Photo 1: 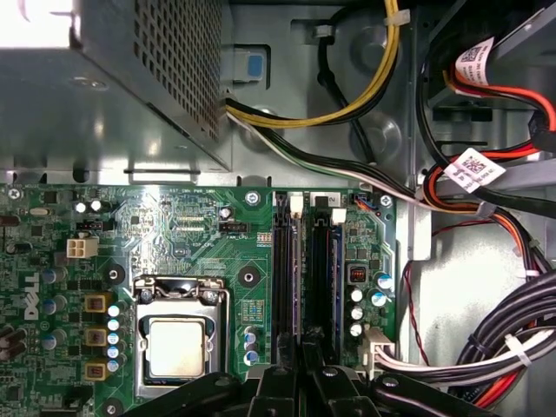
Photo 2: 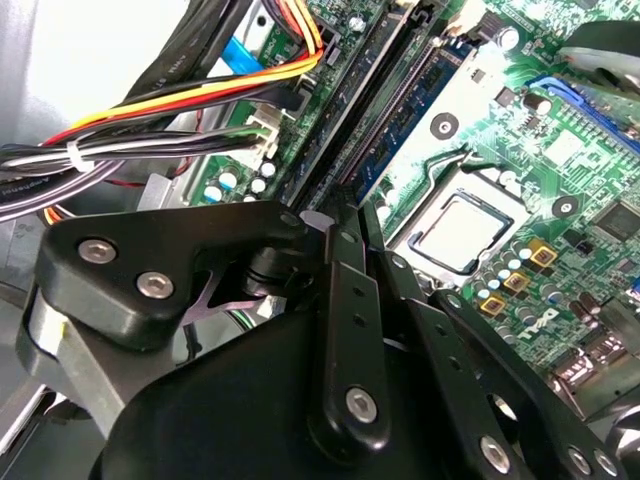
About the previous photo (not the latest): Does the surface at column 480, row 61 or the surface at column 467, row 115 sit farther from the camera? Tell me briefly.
Farther: the surface at column 467, row 115
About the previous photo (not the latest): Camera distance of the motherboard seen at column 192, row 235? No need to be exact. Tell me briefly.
I'd say 190 mm.
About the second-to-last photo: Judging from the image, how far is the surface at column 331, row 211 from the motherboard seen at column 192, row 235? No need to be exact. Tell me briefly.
Straight line: 77 mm.
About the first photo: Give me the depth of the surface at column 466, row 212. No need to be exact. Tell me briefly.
Around 166 mm.
